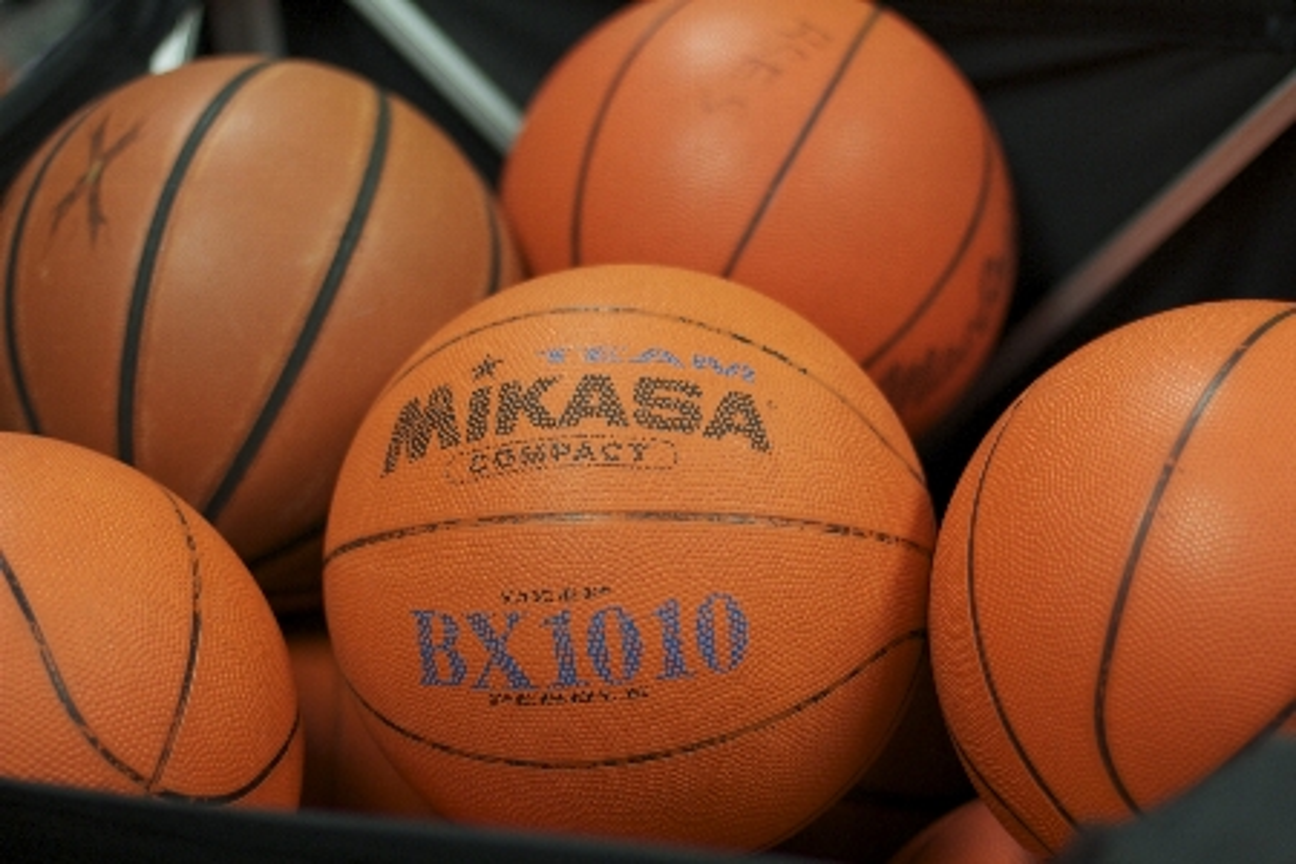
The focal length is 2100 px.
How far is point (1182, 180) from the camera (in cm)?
105.4
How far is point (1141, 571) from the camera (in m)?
0.736
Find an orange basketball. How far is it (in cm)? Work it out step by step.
Location: (632, 560)
Opposite edges: (332, 525), (925, 600)
Size in pixels = √((925 - 332)² + (600 - 525)²) = 598 px
Real size ≈ 22.9 cm
Distance = focal length × real size / size in pixels = 2100 × 22.9 / 598 = 80.4 cm
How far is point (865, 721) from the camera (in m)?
0.829
